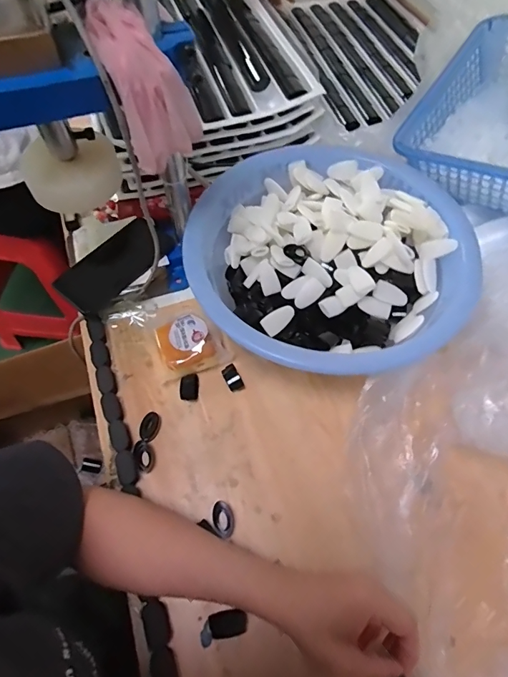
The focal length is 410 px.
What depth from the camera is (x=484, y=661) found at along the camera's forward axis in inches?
14.56

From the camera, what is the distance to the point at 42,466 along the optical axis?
1.137ft

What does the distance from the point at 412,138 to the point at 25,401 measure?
38.06 inches

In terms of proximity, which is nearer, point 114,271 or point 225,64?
point 114,271

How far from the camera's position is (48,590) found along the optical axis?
52.5 cm

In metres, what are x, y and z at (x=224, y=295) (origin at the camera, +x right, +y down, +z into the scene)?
(-0.040, -0.058, 0.548)

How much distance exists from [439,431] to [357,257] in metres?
0.24

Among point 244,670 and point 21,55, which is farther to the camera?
point 244,670

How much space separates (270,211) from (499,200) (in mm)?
306

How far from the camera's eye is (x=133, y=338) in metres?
0.56

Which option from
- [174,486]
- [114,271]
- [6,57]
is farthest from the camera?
[114,271]

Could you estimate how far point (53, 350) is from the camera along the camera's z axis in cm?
92.7

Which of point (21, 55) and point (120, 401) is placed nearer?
point (21, 55)

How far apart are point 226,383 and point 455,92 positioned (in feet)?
1.84

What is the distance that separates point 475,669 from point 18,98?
24.83 inches

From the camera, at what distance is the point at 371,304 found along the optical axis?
0.52 metres

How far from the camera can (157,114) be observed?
372mm

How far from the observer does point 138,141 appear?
1.268ft

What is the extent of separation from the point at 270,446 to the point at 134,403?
0.582 ft

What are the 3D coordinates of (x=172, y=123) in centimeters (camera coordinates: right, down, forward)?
(-7.5, -20.0, 38.3)

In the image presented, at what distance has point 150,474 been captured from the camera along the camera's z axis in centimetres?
46.6

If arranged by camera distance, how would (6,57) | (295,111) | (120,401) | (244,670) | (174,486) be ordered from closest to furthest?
(6,57), (244,670), (174,486), (120,401), (295,111)

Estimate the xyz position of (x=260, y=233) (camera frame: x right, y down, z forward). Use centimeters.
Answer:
(0.9, -14.0, 54.9)
